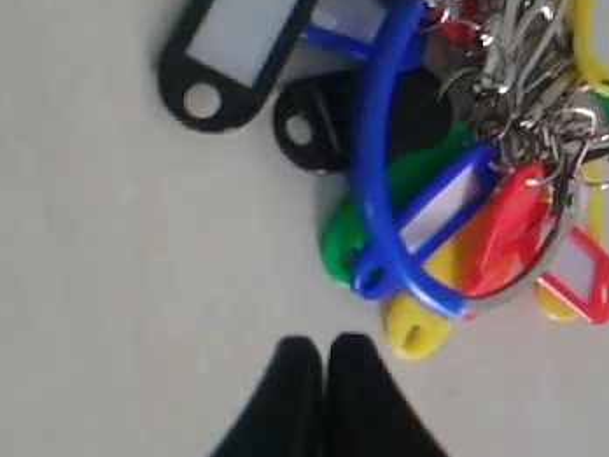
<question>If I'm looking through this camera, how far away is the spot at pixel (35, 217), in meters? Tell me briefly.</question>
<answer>0.157 m or so.</answer>
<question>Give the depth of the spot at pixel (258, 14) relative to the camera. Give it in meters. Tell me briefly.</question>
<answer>I'd say 0.167 m.</answer>
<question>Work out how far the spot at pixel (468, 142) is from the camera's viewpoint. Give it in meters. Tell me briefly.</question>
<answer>About 0.203 m from the camera.</answer>
